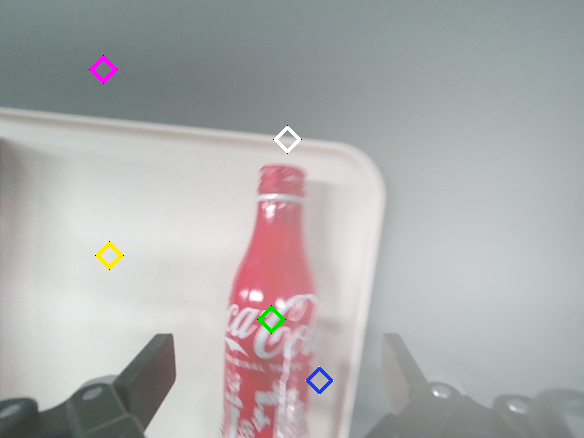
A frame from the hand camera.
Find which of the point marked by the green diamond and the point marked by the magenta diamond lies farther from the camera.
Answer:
The point marked by the magenta diamond
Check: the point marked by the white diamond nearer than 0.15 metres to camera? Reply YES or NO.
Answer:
NO
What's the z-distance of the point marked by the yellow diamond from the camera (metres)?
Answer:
About 0.261 metres
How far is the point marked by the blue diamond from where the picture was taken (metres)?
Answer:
About 0.229 metres
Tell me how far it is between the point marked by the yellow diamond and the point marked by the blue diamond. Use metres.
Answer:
About 0.176 metres
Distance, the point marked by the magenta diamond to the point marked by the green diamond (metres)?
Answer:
About 0.236 metres
